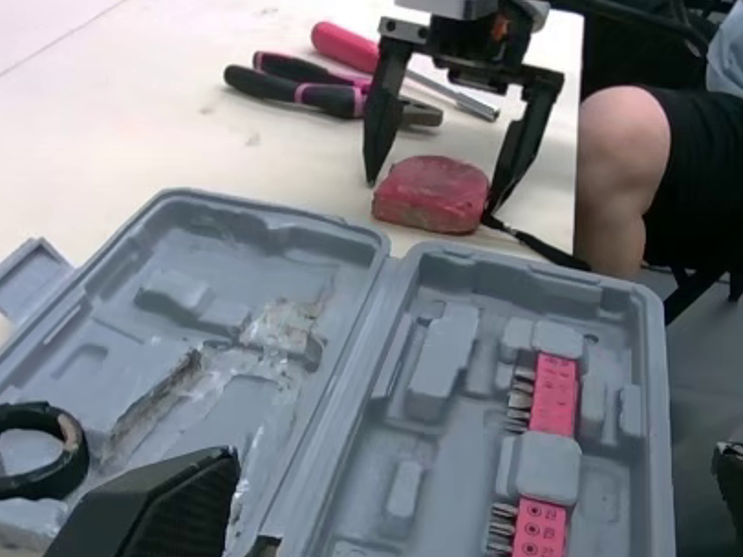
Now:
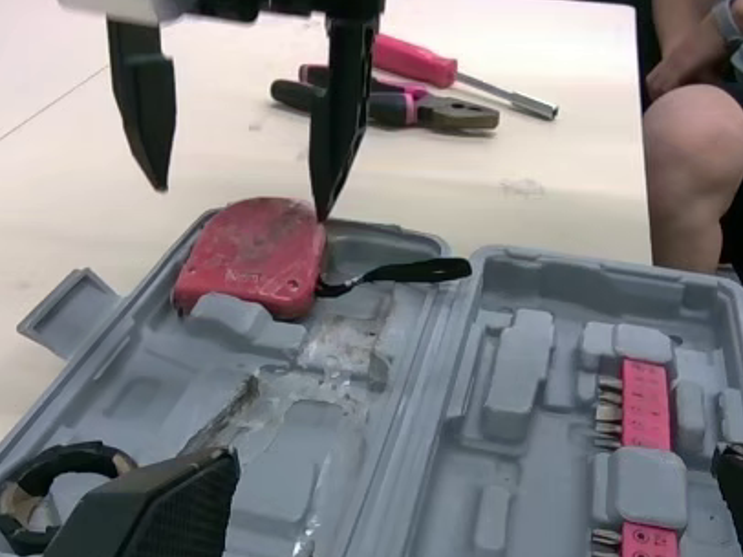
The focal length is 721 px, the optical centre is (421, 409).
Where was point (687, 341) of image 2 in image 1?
[601, 340]
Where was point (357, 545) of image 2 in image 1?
[279, 506]
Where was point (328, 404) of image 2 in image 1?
[265, 379]
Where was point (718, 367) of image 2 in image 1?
[625, 365]
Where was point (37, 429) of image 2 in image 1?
out of view
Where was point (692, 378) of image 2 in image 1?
[600, 373]
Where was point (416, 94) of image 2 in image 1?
[364, 88]
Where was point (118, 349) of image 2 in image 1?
[68, 316]
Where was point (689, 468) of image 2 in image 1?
[585, 453]
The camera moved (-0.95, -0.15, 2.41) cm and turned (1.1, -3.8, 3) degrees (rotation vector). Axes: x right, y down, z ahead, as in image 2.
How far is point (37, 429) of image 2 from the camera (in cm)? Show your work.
Same point in image 1: out of view, so can't triangulate
Depth ≈ 23.6 cm
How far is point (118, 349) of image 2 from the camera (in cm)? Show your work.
Same point in image 1: (68, 316)
Lens distortion: small
Corrected for the turn = (68, 316) rotated by (-1.1, 3.8, -3) degrees = (122, 349)
Parallax in x = 122 − 118 = 4 px, too small to triangulate
Depth ≈ 27.1 cm
